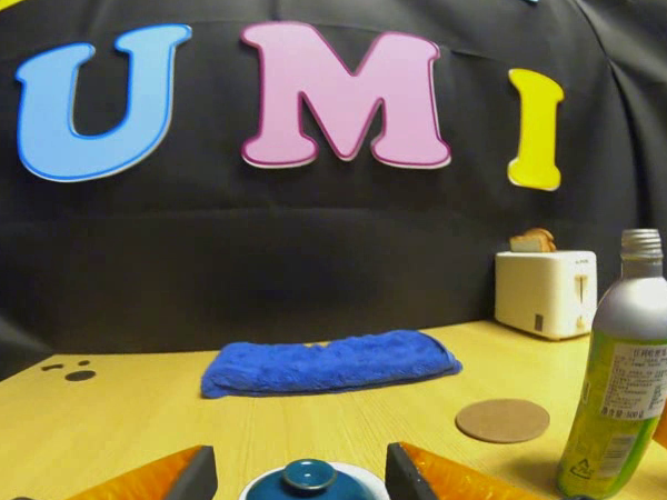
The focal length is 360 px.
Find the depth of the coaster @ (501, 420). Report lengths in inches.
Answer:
11.2
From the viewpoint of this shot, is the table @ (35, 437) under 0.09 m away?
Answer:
No
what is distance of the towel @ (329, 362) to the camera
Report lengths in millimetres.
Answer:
467
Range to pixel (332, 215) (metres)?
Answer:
0.612
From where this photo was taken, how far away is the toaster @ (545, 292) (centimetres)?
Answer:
55.4
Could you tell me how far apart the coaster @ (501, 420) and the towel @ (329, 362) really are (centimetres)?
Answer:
25.3
